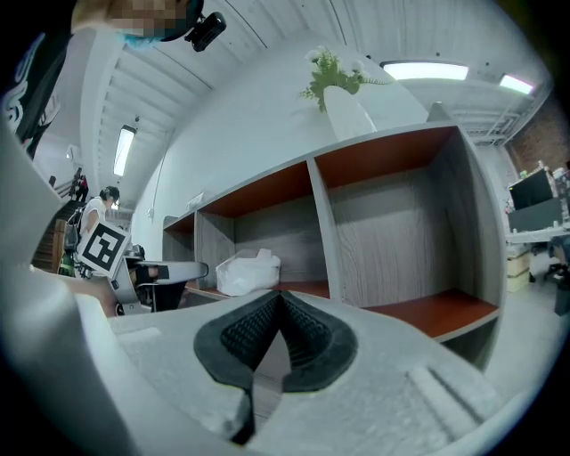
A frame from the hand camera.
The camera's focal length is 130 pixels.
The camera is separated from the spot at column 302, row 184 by 26 cm.
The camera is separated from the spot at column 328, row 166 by 21 cm.
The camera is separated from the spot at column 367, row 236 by 25 cm.
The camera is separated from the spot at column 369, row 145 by 16 cm.
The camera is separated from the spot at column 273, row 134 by 39 cm.
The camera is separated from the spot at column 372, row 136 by 14 cm.
